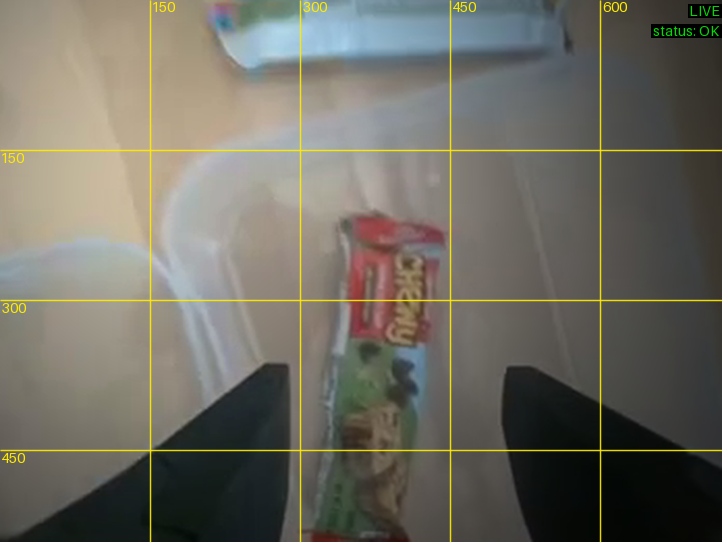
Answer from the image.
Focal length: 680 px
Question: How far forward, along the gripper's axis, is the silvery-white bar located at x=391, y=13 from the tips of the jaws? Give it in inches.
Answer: 6.3

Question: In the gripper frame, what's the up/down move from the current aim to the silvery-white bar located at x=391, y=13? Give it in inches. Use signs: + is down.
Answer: -2.4

